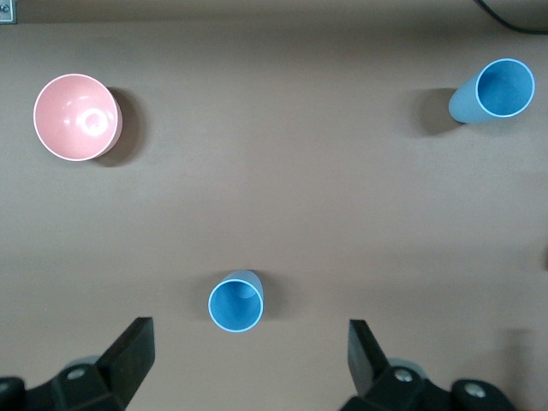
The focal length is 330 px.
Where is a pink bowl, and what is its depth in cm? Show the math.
Pixel: (77, 111)
Edges: (38, 136), (114, 98)
Span in pixels = sqrt((114 - 38)^2 + (136 - 98)^2) = 85 px
True span: about 13.0 cm
Distance from the camera = focal length * true span / span in pixels = 330 * 13.0 / 85 = 50.5 cm
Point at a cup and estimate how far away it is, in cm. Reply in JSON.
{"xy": [499, 92], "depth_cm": 49.7}
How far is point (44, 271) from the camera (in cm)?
58.9
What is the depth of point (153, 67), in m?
0.557
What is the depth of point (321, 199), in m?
0.563
